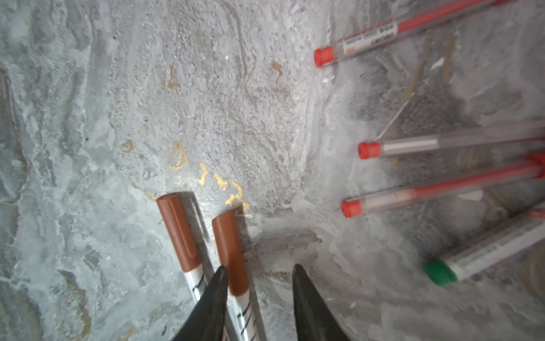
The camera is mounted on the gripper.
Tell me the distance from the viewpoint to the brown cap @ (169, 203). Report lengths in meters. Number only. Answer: 0.103
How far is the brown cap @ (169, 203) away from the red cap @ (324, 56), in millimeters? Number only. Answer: 109
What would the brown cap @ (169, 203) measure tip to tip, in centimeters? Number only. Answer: 4.1
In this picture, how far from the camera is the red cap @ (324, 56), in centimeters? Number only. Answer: 9.7
